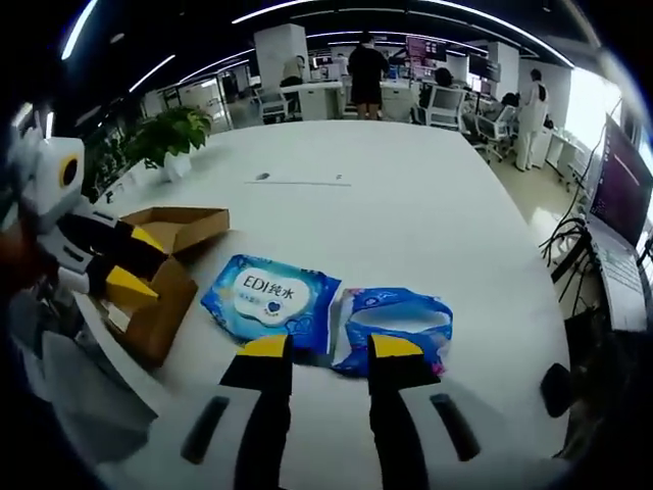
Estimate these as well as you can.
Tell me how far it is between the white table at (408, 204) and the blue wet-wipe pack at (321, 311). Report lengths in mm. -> About 297 mm.
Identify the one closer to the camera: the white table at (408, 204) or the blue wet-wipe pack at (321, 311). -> The blue wet-wipe pack.
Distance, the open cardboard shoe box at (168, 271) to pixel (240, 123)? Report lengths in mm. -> About 5311 mm.
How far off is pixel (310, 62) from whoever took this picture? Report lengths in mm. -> About 4127 mm.
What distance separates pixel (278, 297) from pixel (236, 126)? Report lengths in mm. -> About 5367 mm.
